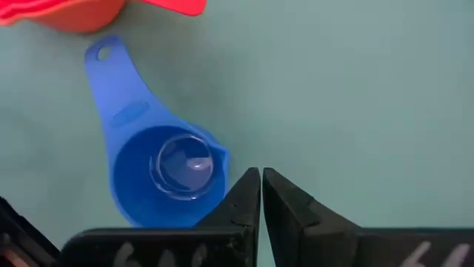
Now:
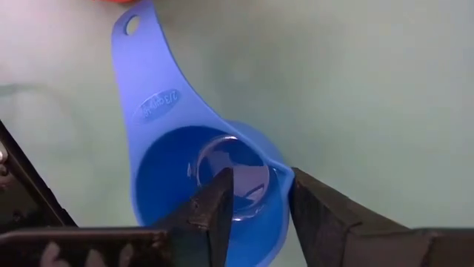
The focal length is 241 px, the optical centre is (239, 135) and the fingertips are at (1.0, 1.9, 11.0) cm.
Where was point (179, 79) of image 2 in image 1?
[144, 95]
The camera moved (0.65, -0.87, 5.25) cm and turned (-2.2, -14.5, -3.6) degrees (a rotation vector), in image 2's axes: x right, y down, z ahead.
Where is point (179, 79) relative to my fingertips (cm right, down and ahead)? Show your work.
In image 1: (144, 95)
Lens distortion: small
Corrected for the turn = (144, 95) rotated by (2.2, 14.5, 3.6) degrees = (212, 84)
Disparity in x = 212 - 179 = 33 px
Pixels from centre = 212 - 239 = -27 px
Depth = (focal length × move right - pixels from centre × move ahead) / disparity = (241 × 0.65 - (-27) × 5.25) / 33 = (156.65 - (-141.75)) / 33 = 298.4 / 33 = 9.0 cm
Right of the camera = (x - centre x) × depth / focal length = (179 - 239) × 9.0 / 241 = -2.2 cm
Down from the camera = (y - centre y) × depth / focal length = (79 - 135) × 9.0 / 241 = -2.1 cm
From the fingertips = (right, down, depth) - fingertips = (-2.2, -2.1, 9.0) - (1.0, 1.9, 11.0) = (-3.2, -4.0, -2.0) cm
Between the fingers? no
